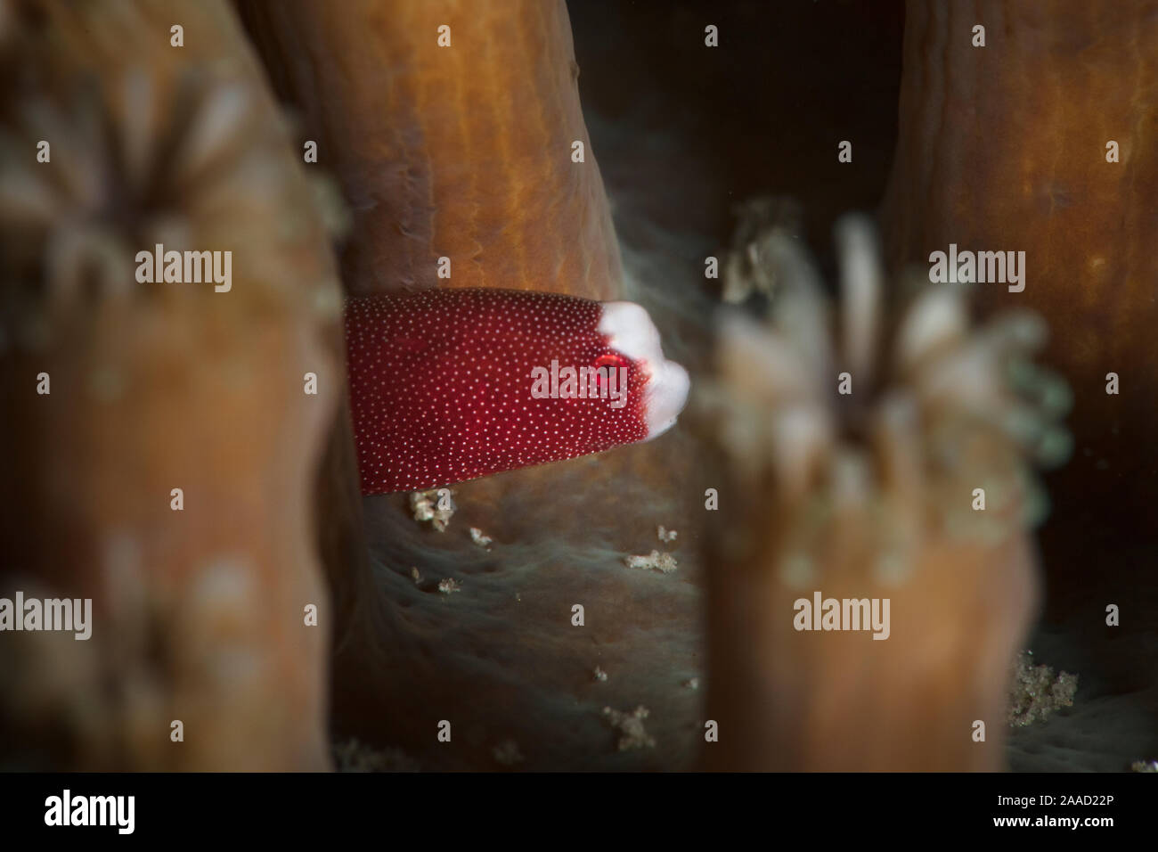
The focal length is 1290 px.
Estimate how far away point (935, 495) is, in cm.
3.4
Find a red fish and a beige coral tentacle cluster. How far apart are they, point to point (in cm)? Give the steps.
Red fish: at (498, 382), depth ≈ 5.3 cm
Beige coral tentacle cluster: at (890, 404), depth ≈ 3.4 cm
Difference across the image ≈ 1.1 cm
Depth difference = 5.3 − 3.4 = 1.9 cm
Distance = √(difference across the image² + depth difference²) = √(1.1² + 1.9²) = 2.2 cm
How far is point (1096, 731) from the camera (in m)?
0.050
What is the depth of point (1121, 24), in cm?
5.3
